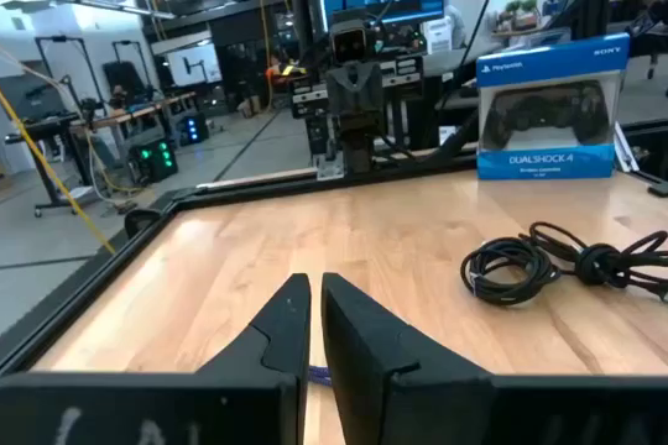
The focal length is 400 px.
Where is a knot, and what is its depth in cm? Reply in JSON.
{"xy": [599, 270], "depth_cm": 34.2}
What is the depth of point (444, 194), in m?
0.620
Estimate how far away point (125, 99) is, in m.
5.073
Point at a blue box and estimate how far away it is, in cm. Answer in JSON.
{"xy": [549, 85], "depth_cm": 55.7}
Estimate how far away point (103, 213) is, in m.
4.064
